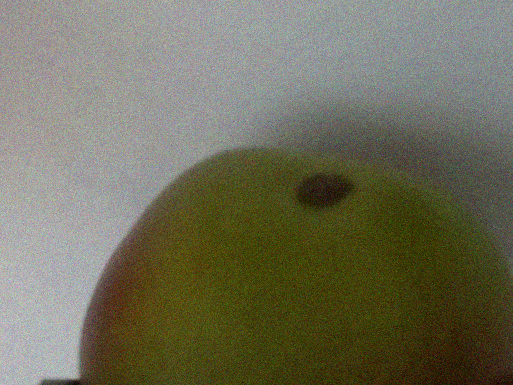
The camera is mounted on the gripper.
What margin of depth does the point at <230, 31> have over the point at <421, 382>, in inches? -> 2.3 in
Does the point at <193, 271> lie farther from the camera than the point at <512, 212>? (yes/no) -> no
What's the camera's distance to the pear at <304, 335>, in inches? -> 3.6 in
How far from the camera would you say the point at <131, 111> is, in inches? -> 6.3 in
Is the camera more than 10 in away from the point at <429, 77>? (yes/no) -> no
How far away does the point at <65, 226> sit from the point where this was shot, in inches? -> 6.7 in
